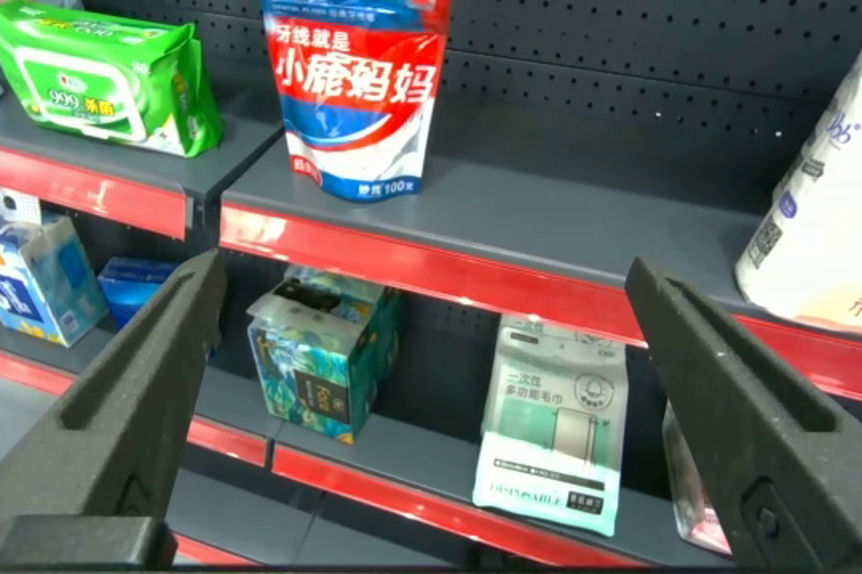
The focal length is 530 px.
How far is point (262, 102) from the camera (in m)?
0.56
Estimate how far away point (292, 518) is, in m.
0.89
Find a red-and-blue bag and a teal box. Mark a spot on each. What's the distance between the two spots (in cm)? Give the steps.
Red-and-blue bag: at (355, 96), depth ≈ 40.4 cm
Teal box: at (323, 354), depth ≈ 57.8 cm
Gap in the image plane ≈ 22.2 cm
Depth gap = 57.8 - 40.4 = 17.4 cm
Distance = √(gap in the image plane² + depth gap²) = √(22.2² + 17.4²) = 28.2 cm
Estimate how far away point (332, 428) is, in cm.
67.1
